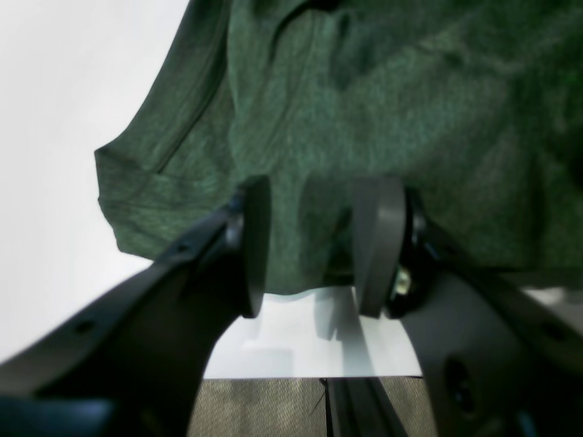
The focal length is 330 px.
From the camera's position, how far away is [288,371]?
0.157 meters

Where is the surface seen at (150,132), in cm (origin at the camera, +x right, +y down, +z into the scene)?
(-6.9, -4.3, 17.1)

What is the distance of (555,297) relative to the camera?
5.42 inches

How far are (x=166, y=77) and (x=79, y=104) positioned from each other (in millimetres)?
51

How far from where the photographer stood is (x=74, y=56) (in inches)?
7.45

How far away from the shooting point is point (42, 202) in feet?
0.598

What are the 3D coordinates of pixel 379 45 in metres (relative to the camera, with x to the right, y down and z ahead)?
(0.043, -0.084, 0.157)

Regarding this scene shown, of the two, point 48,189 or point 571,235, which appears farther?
point 48,189

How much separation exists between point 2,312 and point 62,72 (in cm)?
12.8

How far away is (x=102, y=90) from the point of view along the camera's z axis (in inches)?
7.28

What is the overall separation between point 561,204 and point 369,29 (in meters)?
0.120

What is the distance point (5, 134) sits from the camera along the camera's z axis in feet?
0.622

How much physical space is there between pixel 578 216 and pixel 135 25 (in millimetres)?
238

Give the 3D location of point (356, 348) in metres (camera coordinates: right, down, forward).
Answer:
(0.031, 0.062, 0.153)

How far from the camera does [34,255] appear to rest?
0.589 ft

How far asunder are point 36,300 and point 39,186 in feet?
0.190

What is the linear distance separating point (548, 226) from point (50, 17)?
275 mm

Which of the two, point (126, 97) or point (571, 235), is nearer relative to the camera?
point (571, 235)

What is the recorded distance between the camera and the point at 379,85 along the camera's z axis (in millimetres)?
152

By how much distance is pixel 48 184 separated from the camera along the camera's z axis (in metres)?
0.183
